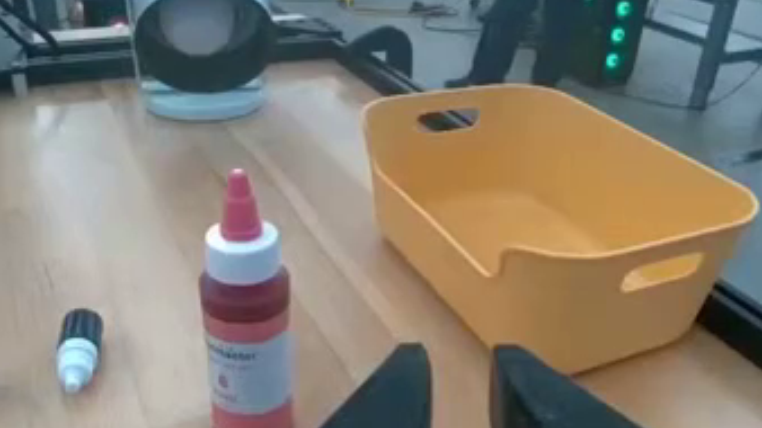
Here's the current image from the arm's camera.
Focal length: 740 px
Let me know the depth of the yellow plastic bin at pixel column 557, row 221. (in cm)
approx. 48.0 centimeters
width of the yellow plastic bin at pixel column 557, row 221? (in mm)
approx. 220 millimeters
